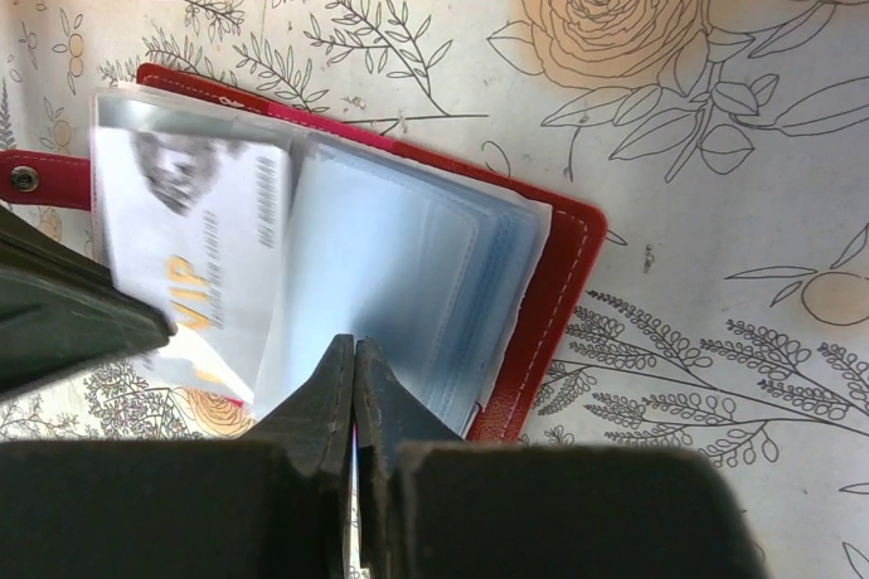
1. Determine the left-right offset of the red folding card holder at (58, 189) from the fingertips. Report lengths in centimeters. Count left as positive.
11.0
2. how far is the red folding card holder in front of gripper along the direction its pointing
Report lengths in centimeters.
7.2
